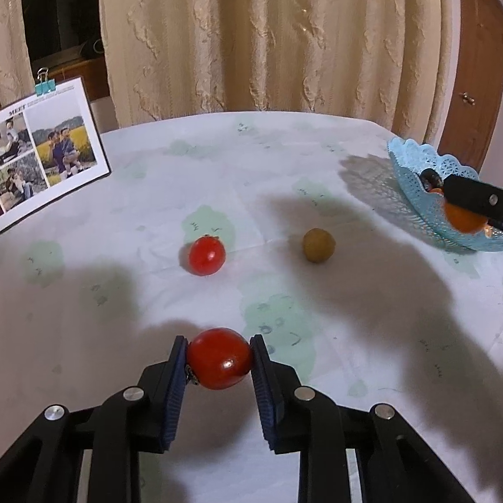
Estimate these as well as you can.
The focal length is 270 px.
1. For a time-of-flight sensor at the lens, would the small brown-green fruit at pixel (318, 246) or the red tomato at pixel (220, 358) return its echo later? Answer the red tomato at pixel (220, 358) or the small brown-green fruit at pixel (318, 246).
The small brown-green fruit.
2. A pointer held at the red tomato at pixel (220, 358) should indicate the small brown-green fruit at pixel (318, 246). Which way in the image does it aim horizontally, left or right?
Right.
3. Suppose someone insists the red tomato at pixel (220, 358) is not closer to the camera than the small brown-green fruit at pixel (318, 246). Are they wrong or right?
Wrong.
